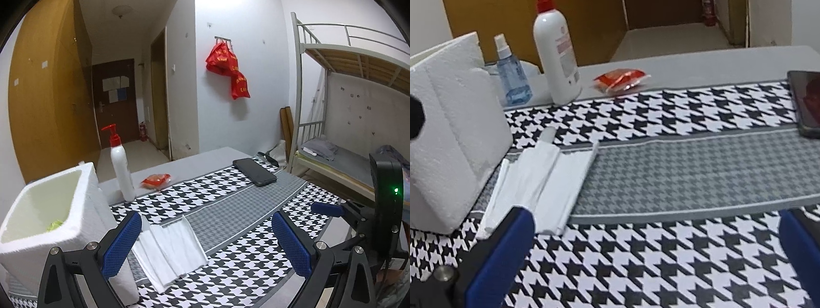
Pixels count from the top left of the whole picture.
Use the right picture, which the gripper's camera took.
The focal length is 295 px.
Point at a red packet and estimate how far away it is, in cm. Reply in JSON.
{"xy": [619, 80], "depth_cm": 43.9}
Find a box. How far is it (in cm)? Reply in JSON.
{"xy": [434, 135], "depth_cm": 22.3}
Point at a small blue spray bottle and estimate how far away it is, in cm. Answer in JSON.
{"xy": [510, 77], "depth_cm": 46.4}
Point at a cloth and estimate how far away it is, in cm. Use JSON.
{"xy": [539, 183], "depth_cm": 27.8}
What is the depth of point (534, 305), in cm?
17.5
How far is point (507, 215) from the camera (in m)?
0.095
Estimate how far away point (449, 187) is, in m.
0.236
